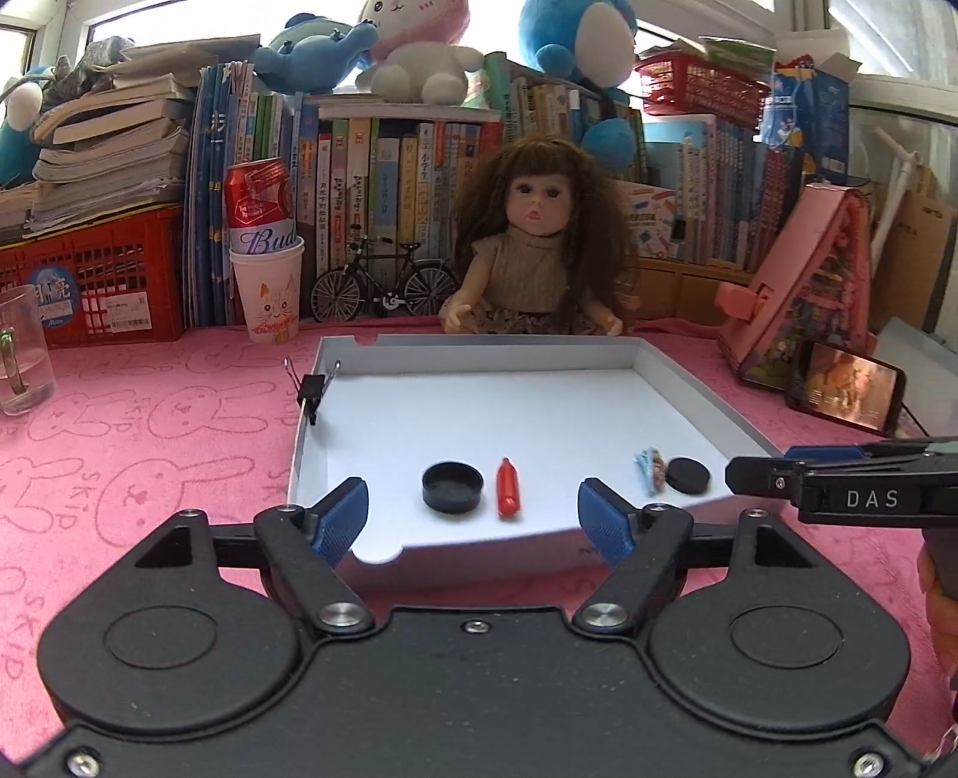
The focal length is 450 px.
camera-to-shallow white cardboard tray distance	40 centimeters
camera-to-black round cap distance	24 centimeters
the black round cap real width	3 centimeters
